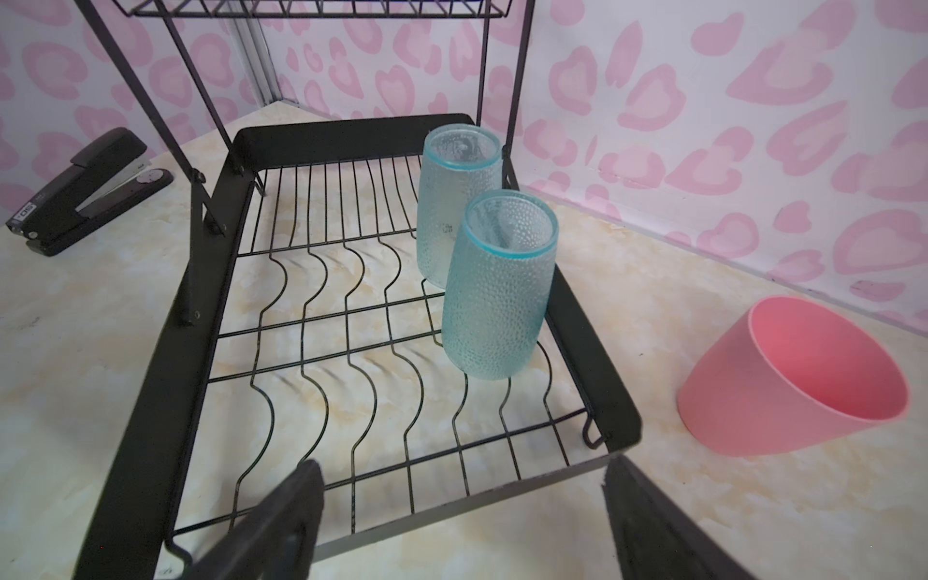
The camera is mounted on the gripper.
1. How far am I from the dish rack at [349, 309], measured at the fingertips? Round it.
22 cm
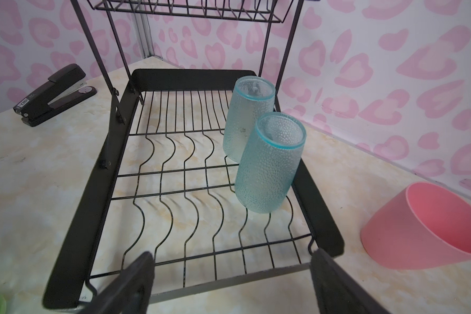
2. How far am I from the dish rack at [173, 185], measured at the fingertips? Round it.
20 cm
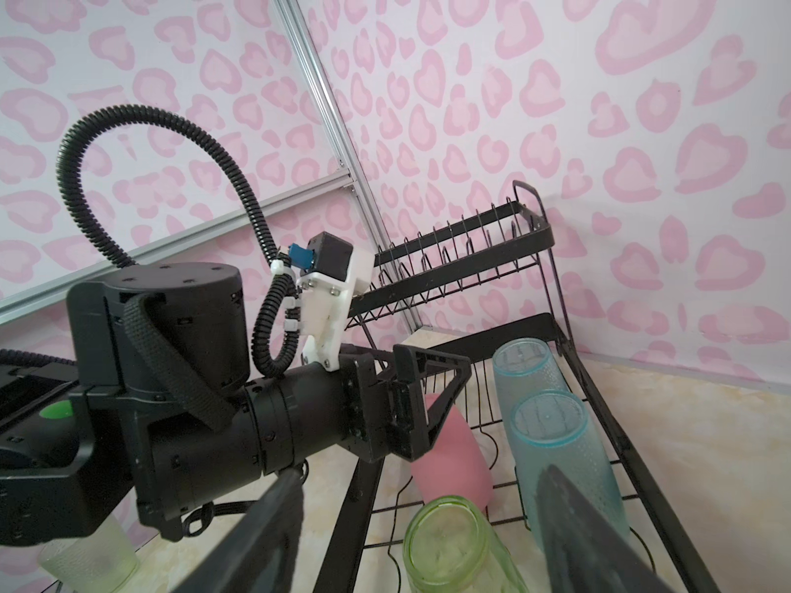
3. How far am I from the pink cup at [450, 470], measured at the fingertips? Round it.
25 cm
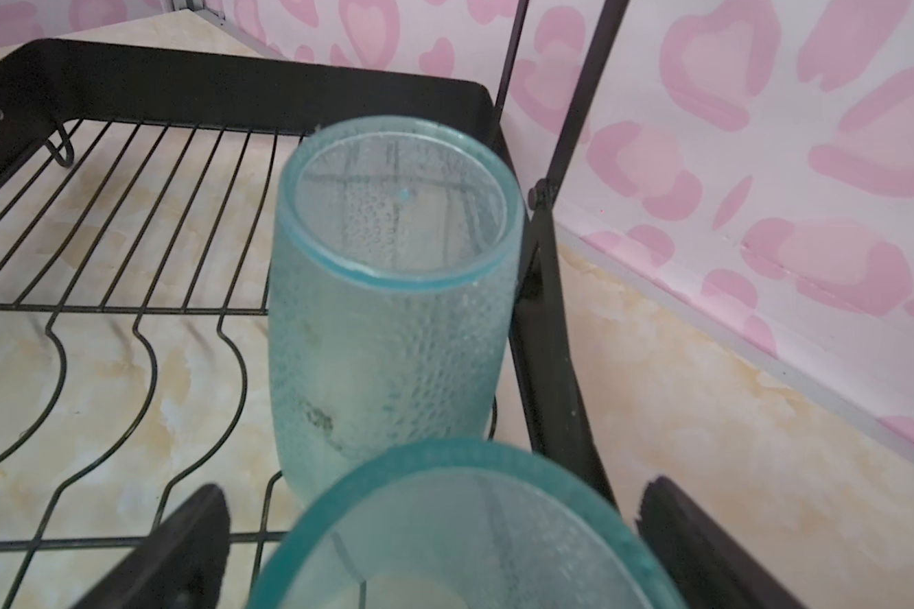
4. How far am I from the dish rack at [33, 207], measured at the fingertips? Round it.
28 cm
